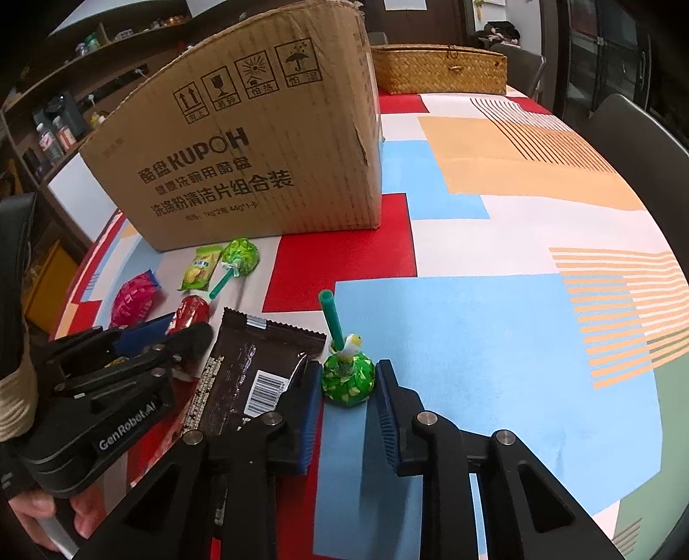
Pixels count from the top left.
Question: 20 cm — is the point at [293, 175] closer than that to the camera?
Answer: Yes.

Question: quick q: the point at [281, 265] farther from cam than the point at [255, 187]?
Answer: Yes.

Question: distance camera the point at [526, 299]
Answer: 13.2 cm.

Question: Give me the range from the camera to the point at [411, 308].
Answer: 14.4 cm.

Question: At what distance from the camera does the point at [231, 196] appear?
Answer: 15.9 cm.

Question: Can you tell how far the point at [344, 502] is from the camera?
Answer: 9.6 cm.

Question: Tell me how far it is between the point at [411, 308] and the point at [255, 187].
Answer: 12.1 cm.

